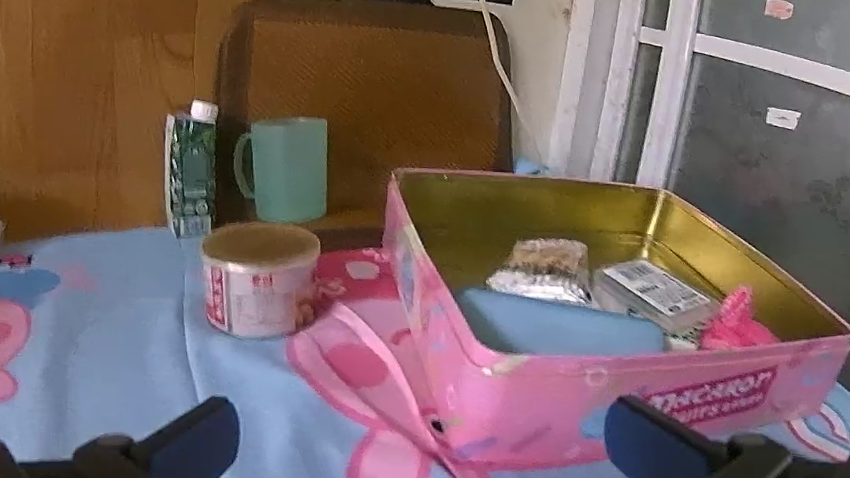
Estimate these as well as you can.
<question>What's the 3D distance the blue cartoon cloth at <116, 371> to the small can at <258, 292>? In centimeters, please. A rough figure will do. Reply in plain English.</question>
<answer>The vector from the blue cartoon cloth at <116, 371> to the small can at <258, 292> has a length of 10 cm.</answer>
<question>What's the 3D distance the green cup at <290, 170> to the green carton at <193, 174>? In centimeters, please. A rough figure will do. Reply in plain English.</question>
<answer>The vector from the green cup at <290, 170> to the green carton at <193, 174> has a length of 10 cm.</answer>
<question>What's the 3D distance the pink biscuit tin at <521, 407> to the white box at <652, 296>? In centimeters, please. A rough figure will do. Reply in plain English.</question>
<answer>The vector from the pink biscuit tin at <521, 407> to the white box at <652, 296> has a length of 16 cm.</answer>
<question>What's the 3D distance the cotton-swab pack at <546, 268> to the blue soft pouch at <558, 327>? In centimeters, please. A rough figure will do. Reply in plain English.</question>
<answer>The vector from the cotton-swab pack at <546, 268> to the blue soft pouch at <558, 327> has a length of 9 cm.</answer>
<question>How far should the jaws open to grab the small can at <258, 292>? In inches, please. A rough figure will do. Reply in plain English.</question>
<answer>A grasp on the small can at <258, 292> requires a jaw opening of about 3 in.</answer>
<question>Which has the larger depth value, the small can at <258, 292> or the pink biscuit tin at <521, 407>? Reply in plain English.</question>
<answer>Of the small can at <258, 292> and the pink biscuit tin at <521, 407>, the more remote from the camera is the small can.</answer>
